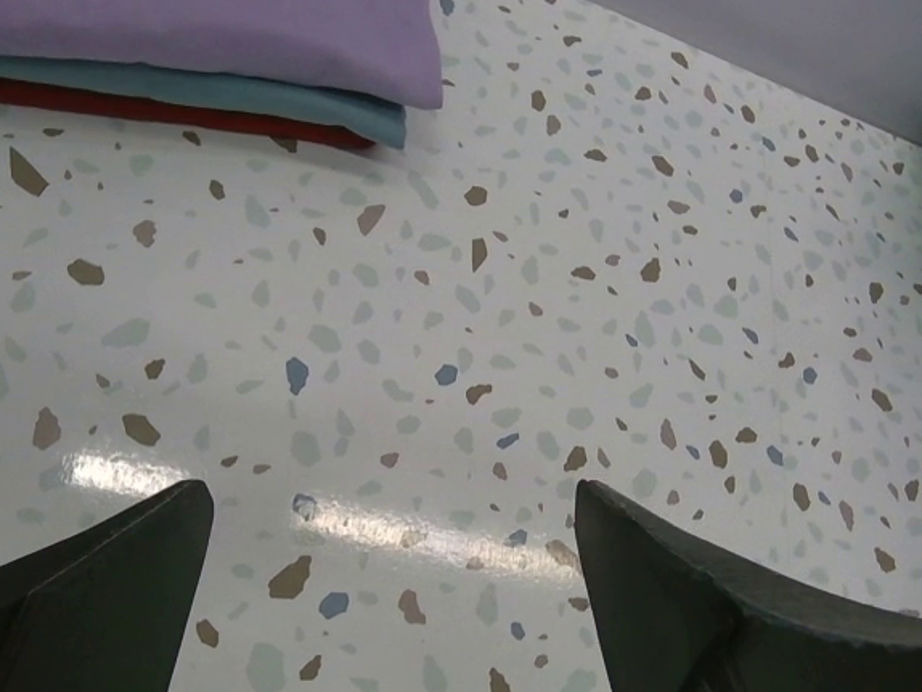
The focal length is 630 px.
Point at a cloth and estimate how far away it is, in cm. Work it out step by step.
Location: (367, 47)
Edge pixels: (12, 54), (439, 54)
Span in the image = 439 - 12 = 427 px
Physical span ≈ 22.2 cm
Distance = focal length * physical span / span in the image = 630 * 22.2 / 427 = 32.8 cm
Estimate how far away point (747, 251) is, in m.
0.493
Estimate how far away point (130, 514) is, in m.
0.119
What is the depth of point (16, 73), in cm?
32.2
